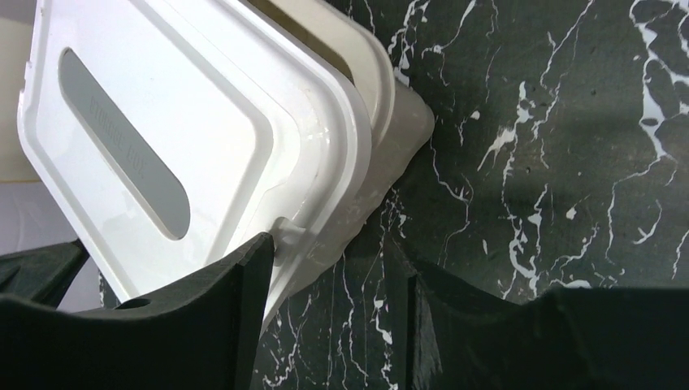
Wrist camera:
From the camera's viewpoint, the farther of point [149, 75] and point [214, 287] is point [149, 75].
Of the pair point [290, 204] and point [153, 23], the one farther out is point [153, 23].
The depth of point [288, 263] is 153 millimetres.
